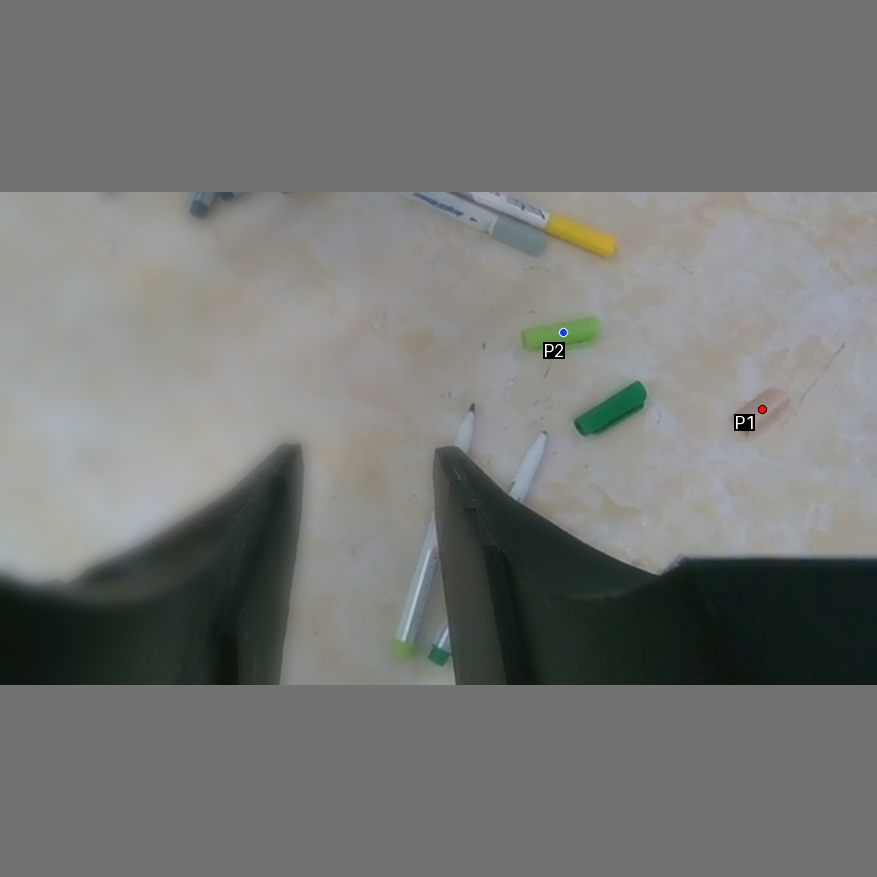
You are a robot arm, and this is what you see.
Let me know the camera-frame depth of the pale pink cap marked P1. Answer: 32.3 centimetres.
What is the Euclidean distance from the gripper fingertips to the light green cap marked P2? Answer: 21.7 centimetres.
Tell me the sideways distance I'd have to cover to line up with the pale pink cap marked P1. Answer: Right 20.8 centimetres.
